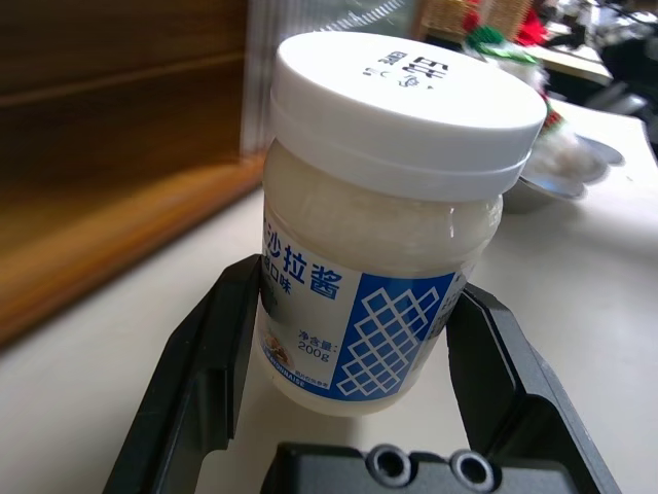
Operator: Could you estimate how far pixel (339, 254) is from the camera?
Robot: Around 3.1 inches.
Operator: Of pixel (403, 323) and pixel (404, 138), which has the smaller depth?
Robot: Pixel (404, 138).
Operator: What's the camera depth reading for pixel (495, 216)?
Robot: Around 3.2 inches.
Operator: What is the depth value of pixel (468, 82)?
Robot: Around 3.1 inches.
Operator: Pixel (518, 433) — depth?
Robot: Around 3.0 inches.
Operator: What's the range from the camera to pixel (414, 365)?
Robot: Around 4.1 inches.
Operator: Distance from pixel (414, 365) to pixel (404, 138)?
Robot: Around 2.5 inches.
